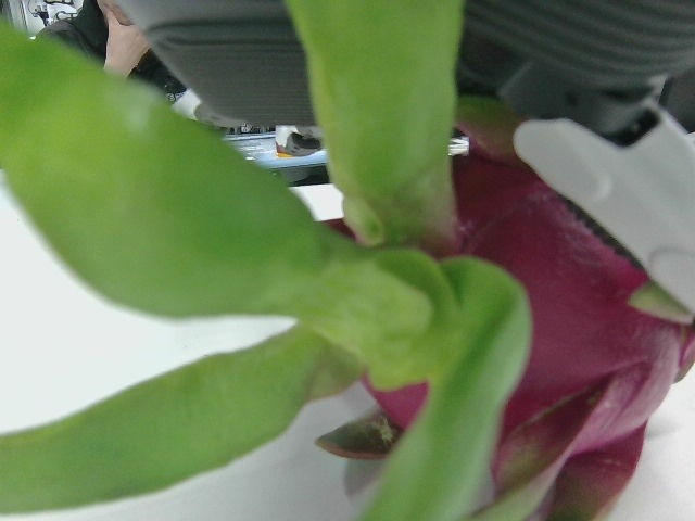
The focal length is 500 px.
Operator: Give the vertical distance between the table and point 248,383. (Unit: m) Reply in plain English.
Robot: It's 0.074 m up.
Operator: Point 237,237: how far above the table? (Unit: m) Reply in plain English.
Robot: It's 0.107 m up.
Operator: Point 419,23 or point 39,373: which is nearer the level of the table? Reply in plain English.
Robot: Point 39,373 is lower.
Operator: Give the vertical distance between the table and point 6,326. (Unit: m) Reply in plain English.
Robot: It's 0.000 m up.
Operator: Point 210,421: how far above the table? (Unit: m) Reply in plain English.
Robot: Its height is 0.068 m.
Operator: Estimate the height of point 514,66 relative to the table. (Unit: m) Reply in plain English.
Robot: Its height is 0.128 m.
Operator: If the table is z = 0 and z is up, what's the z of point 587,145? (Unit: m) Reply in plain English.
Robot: Its height is 0.117 m.
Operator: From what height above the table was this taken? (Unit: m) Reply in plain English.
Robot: The camera is at 0.131 m.
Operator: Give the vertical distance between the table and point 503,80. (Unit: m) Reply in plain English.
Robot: Its height is 0.126 m.
